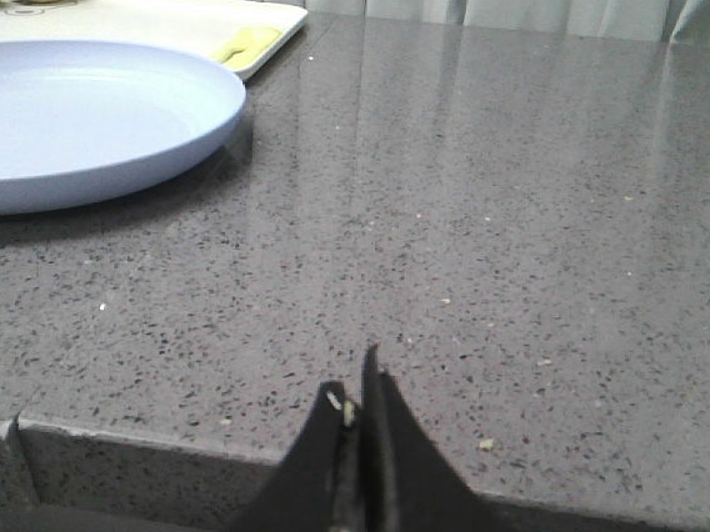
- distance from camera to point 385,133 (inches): 15.8
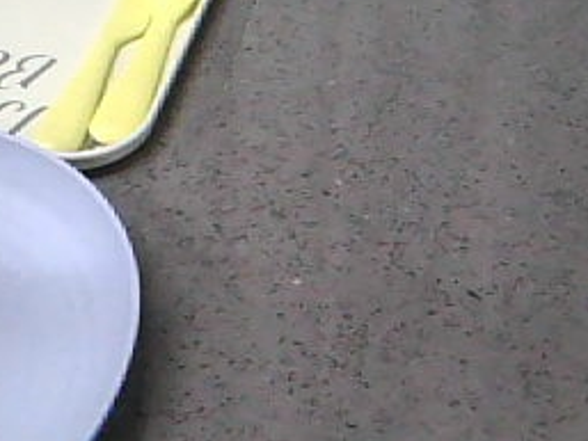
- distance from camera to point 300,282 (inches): 17.3
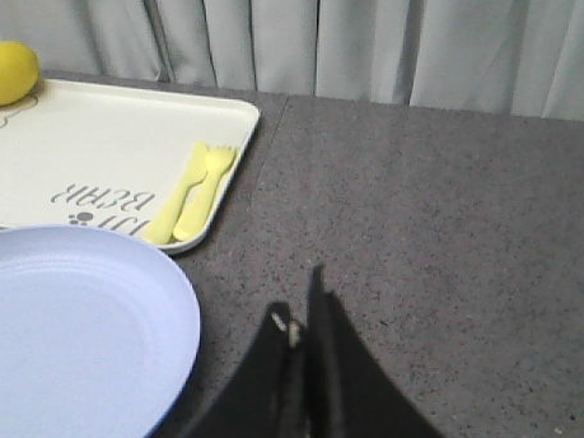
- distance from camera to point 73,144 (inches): 24.2
